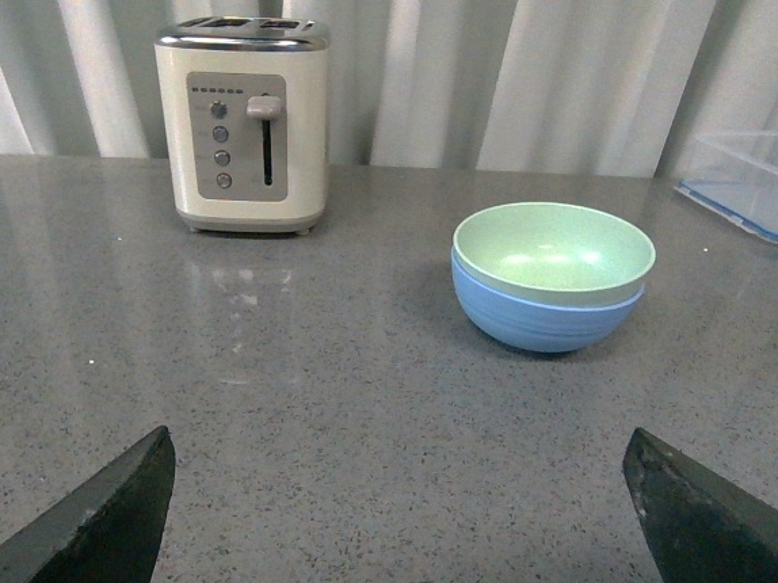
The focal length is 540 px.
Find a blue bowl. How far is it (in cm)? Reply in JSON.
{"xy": [523, 324], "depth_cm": 35.5}
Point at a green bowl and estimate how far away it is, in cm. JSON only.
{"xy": [553, 254], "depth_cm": 44.3}
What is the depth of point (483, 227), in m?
0.423
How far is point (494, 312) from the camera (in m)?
0.364
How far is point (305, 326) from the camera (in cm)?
40.9
